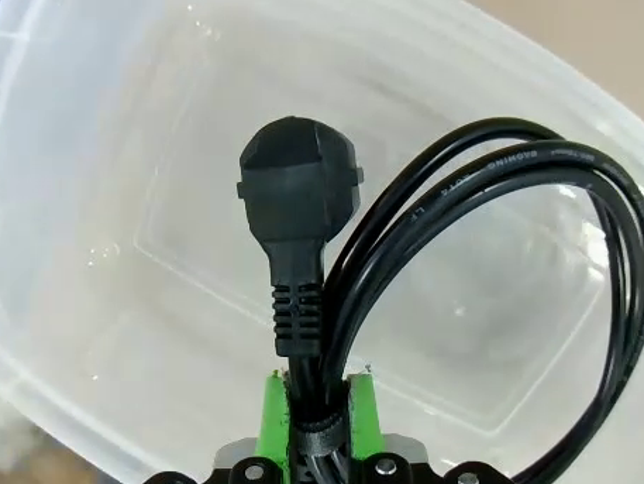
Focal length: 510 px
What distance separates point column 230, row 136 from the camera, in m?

~0.258 m

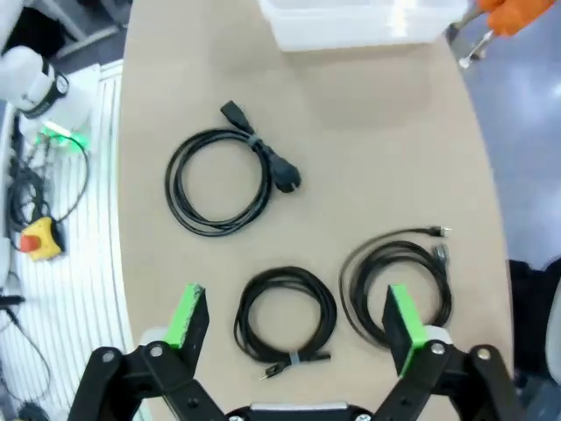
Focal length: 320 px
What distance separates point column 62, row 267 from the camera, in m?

~0.584 m

